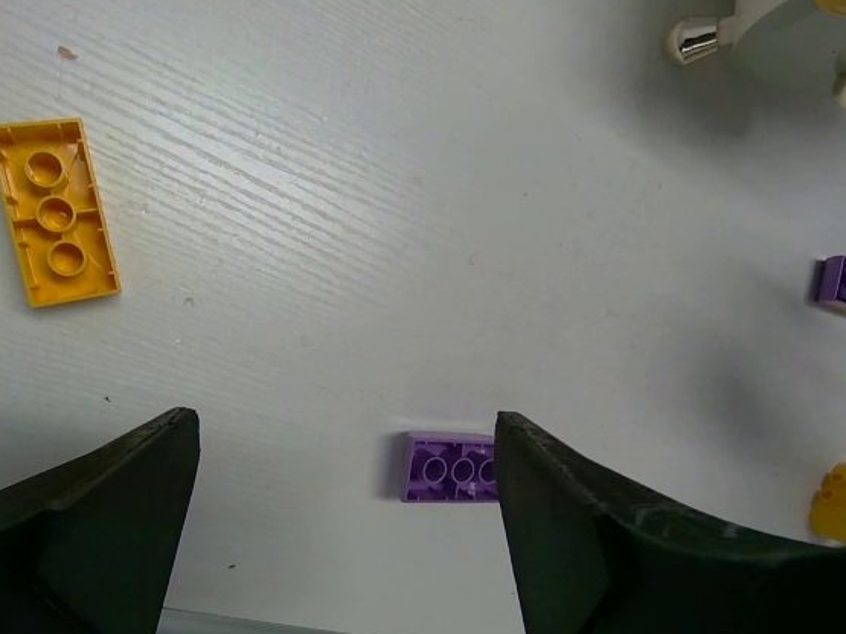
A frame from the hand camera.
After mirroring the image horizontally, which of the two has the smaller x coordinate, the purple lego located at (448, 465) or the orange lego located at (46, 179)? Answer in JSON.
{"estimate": "the purple lego"}

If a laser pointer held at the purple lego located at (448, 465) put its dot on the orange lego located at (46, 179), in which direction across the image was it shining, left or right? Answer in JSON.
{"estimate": "left"}

